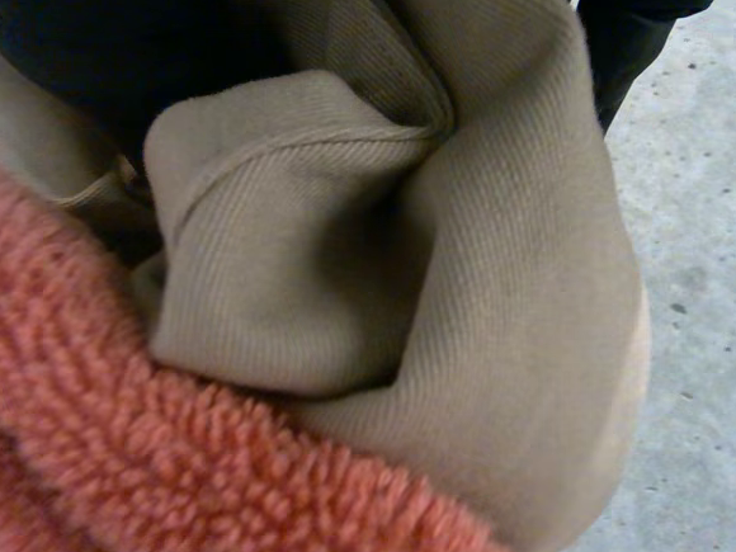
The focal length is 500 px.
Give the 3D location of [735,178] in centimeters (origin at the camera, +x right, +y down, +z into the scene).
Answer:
(36.1, -9.6, 48.8)

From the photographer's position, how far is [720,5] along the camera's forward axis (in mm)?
524

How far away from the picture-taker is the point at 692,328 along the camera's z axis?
0.472 metres

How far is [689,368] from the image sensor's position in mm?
466

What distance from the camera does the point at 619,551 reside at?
0.452 m

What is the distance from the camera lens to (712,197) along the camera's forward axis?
490 millimetres

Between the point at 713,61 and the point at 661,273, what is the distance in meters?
0.234

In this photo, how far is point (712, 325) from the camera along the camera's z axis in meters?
0.469

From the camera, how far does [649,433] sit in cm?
46.5

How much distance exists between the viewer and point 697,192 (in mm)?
494

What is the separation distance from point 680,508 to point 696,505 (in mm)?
13

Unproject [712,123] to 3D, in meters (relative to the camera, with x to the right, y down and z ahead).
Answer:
(0.350, -0.155, 0.503)

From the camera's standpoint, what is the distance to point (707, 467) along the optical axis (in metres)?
0.448

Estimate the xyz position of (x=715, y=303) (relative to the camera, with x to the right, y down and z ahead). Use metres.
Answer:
(0.328, 0.026, 0.471)
